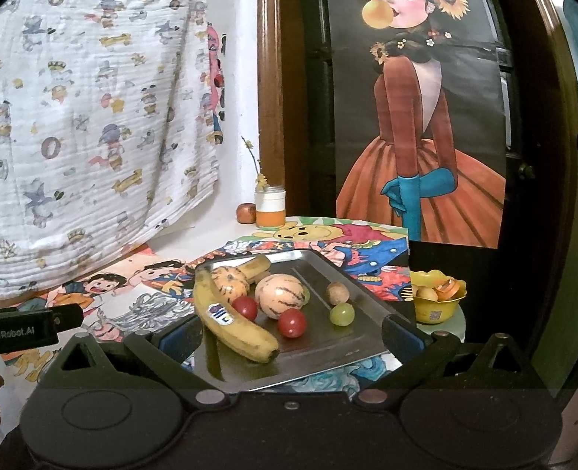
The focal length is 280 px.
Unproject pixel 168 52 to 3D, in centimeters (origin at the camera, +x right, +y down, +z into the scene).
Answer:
(-25.9, -39.6, 46.3)

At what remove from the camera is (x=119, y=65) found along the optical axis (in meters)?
0.374

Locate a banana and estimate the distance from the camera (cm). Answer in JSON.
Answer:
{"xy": [230, 321], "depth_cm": 24.1}

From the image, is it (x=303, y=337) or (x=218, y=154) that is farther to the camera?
(x=218, y=154)

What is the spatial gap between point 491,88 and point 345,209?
0.694 m

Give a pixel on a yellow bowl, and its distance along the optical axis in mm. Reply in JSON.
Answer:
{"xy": [433, 306], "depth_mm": 639}

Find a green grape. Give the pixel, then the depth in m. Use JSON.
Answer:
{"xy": [341, 314], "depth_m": 0.273}

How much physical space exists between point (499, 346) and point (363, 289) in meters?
0.264

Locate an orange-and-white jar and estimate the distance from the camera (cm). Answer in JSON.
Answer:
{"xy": [270, 209], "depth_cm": 71.5}

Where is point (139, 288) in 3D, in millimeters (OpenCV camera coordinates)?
(-220, 75, 360)

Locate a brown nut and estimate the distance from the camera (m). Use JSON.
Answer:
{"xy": [337, 293], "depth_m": 0.310}

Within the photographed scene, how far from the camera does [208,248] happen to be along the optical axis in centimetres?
57.9

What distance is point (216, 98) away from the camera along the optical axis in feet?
2.254

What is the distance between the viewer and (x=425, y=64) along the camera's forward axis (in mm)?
711

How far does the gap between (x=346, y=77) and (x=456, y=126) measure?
1.319 ft

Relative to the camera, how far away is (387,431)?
0.041 metres

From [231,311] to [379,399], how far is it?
22.4 centimetres

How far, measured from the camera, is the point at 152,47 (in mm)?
424

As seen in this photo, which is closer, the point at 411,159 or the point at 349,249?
the point at 349,249

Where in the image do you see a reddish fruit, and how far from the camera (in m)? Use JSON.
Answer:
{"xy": [246, 213], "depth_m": 0.773}

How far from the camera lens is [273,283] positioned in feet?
0.930

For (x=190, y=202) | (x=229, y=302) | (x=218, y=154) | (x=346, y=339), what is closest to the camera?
(x=346, y=339)

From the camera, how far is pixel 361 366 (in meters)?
0.210
